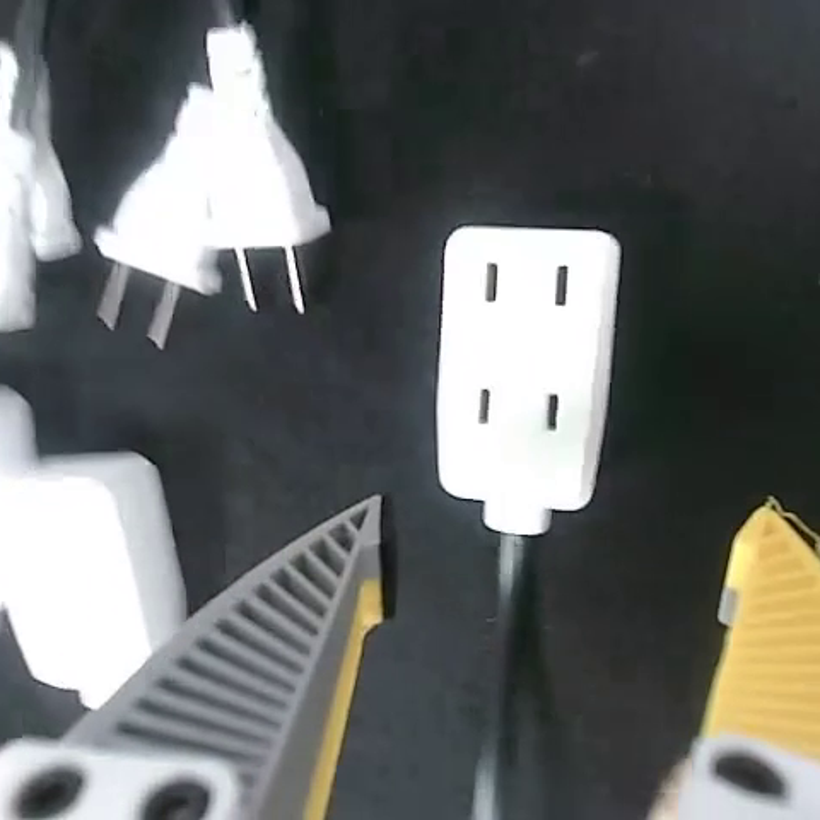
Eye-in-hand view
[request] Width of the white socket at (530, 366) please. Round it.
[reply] 3cm
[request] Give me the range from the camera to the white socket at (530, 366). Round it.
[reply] 14cm
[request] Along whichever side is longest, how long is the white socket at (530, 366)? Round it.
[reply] 6cm
